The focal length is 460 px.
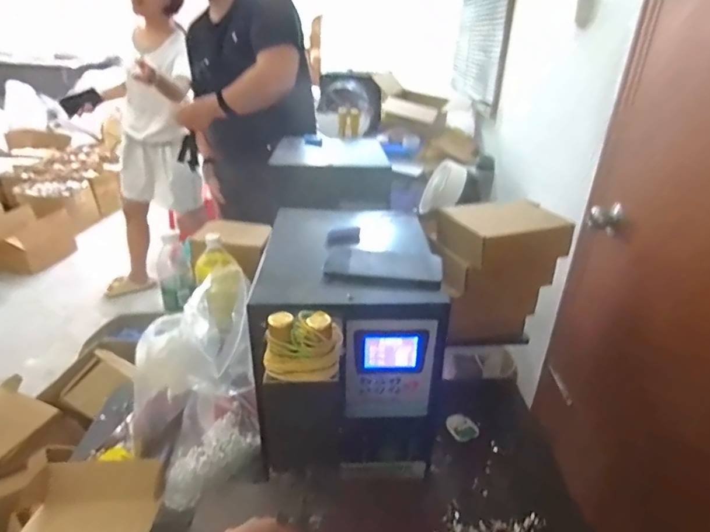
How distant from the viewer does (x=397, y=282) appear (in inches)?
21.47

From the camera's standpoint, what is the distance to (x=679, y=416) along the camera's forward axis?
69.3 centimetres

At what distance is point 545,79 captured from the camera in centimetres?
182.6

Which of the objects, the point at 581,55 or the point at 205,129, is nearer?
the point at 205,129

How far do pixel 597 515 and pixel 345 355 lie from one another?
0.688 m

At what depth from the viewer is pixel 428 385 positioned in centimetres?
58.0

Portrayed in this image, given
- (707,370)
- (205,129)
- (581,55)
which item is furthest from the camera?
(581,55)

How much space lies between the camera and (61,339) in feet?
7.260

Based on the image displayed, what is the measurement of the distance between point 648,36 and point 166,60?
173.7cm

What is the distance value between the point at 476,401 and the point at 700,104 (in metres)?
0.677

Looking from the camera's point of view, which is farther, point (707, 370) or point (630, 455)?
point (630, 455)

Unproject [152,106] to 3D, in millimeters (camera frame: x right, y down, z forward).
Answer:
(-838, -664, 1985)

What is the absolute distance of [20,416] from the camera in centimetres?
118.6

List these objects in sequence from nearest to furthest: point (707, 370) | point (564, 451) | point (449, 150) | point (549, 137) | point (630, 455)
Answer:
point (707, 370)
point (630, 455)
point (564, 451)
point (549, 137)
point (449, 150)

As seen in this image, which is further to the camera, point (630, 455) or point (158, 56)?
point (158, 56)

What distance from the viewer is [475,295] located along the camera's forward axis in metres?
0.919

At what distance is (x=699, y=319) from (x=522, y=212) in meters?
0.351

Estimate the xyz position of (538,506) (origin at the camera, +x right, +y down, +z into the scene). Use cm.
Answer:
(28.6, 37.5, 69.8)

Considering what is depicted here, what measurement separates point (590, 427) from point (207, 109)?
4.513ft

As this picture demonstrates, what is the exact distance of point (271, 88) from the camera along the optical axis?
4.594 ft

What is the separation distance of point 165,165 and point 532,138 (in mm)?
1645

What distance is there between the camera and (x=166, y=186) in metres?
2.247

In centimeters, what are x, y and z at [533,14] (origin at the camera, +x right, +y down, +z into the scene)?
(71.1, -99.9, 177.6)
